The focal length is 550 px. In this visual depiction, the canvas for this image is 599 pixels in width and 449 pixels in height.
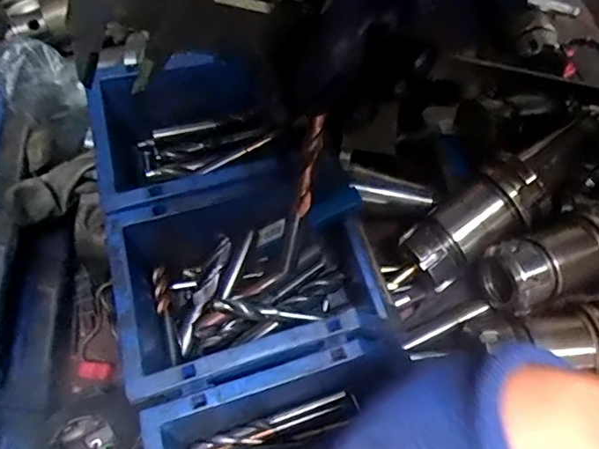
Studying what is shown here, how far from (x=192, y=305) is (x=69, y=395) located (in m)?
0.132

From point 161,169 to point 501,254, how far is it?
0.783 feet

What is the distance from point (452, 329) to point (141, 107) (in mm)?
264

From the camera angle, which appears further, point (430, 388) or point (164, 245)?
point (164, 245)

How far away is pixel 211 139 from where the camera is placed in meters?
0.399

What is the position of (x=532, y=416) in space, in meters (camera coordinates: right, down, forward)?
(0.076, 0.063, 0.174)

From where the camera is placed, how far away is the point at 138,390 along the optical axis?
26.9 centimetres

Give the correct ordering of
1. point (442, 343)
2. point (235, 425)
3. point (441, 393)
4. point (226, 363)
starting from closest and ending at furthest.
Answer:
point (441, 393), point (226, 363), point (235, 425), point (442, 343)

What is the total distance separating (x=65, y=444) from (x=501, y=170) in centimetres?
34.5

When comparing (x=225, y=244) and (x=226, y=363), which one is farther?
(x=225, y=244)

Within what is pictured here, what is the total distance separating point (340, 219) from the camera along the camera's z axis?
13.70 inches

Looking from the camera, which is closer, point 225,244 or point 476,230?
point 225,244

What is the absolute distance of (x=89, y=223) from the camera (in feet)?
1.236

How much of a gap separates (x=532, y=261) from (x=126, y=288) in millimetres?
255

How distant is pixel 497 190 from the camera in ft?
1.251

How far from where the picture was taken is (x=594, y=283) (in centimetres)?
36.6

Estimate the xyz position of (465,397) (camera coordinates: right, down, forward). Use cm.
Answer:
(5.7, 5.9, 18.5)

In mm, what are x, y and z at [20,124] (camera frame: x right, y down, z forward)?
(-189, -68, 389)

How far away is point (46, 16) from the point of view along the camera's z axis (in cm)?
44.2

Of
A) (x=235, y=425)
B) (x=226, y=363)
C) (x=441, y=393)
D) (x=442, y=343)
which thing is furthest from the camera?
(x=442, y=343)

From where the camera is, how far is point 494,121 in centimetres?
40.9

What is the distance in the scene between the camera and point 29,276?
38.7 centimetres

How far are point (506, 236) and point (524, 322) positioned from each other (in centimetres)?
6.1
